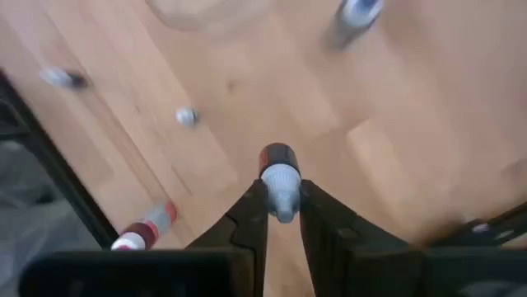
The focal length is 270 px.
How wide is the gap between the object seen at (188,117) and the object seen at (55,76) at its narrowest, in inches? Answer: 5.0 inches
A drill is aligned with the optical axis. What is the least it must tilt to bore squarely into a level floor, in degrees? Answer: 9°
